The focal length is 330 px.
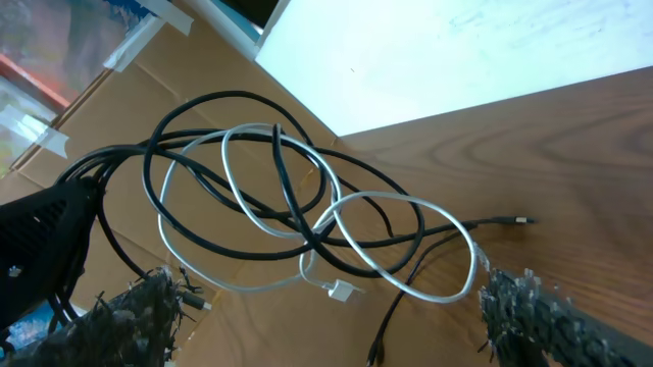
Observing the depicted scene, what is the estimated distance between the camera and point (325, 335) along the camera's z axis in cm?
47.4

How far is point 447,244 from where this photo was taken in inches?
16.16

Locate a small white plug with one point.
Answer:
(340, 292)

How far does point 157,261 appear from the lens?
2.927 ft

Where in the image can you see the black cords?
(204,174)

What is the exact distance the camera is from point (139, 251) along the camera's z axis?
87.5cm

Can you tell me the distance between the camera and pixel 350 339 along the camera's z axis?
433mm

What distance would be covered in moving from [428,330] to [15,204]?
367 millimetres

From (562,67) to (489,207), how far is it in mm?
202

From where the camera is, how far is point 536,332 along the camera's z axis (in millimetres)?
71

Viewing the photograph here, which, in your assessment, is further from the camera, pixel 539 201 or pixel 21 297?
pixel 539 201

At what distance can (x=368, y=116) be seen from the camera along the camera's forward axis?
2.731 ft

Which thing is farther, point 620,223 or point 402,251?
point 402,251

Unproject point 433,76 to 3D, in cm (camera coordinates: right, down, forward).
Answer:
(19.0, -18.1, 57.1)

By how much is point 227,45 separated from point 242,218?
0.502 metres

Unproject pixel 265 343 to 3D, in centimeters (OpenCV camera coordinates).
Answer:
(-10.3, 28.9, 58.8)

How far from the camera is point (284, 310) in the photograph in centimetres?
61.5

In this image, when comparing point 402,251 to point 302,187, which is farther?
point 302,187

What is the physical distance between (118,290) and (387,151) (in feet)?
2.526
